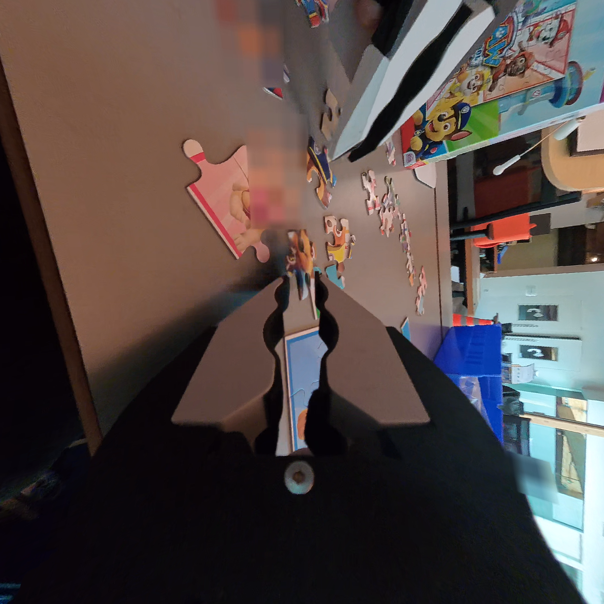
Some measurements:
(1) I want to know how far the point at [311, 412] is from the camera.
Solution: 17.5 cm
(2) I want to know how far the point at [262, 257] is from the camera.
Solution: 14.1 cm
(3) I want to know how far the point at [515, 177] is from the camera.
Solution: 115.0 cm
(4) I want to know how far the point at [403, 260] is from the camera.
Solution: 34.7 cm
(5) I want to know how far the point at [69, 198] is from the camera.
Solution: 7.8 cm
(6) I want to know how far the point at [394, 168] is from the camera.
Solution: 31.8 cm
